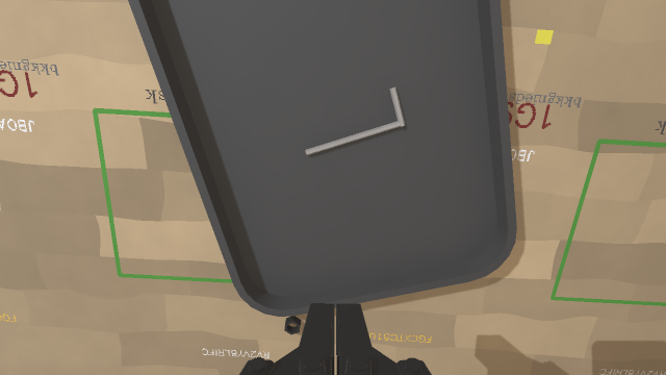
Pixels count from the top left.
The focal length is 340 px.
What lateral correction lines the TCP up with the tray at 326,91? Reply in plain English.
Answer: Relative to the jaws, the side-to-side position of the tray is 0.006 m to the left.
What lateral correction lines the TCP up with the nut? Reply in plain English.
Answer: Relative to the jaws, the side-to-side position of the nut is 0.037 m to the left.
What lateral correction lines the TCP up with the hex key? Reply in plain English.
Answer: Relative to the jaws, the side-to-side position of the hex key is 0.022 m to the right.
What lateral correction lines the TCP up with the surface at 149,22? Reply in plain English.
Answer: Relative to the jaws, the side-to-side position of the surface at 149,22 is 0.112 m to the left.
What lateral correction lines the TCP up with the surface at 359,214? Reply in plain English.
Answer: Relative to the jaws, the side-to-side position of the surface at 359,214 is 0.018 m to the right.
What lateral correction lines the TCP up with the surface at 300,279? Reply in plain English.
Answer: Relative to the jaws, the side-to-side position of the surface at 300,279 is 0.028 m to the left.
The hex key — how far ahead of the fingertips along the approach axis? Reply in plain English.
Answer: In the gripper's forward direction, the gap from the tips to the hex key measures 0.129 m.
In this wrist-cam shot, should you move up or down to point straight at the nut? Reply in plain English.
Answer: In the wrist camera image, pointing straight at the nut requires the gripper to move down.
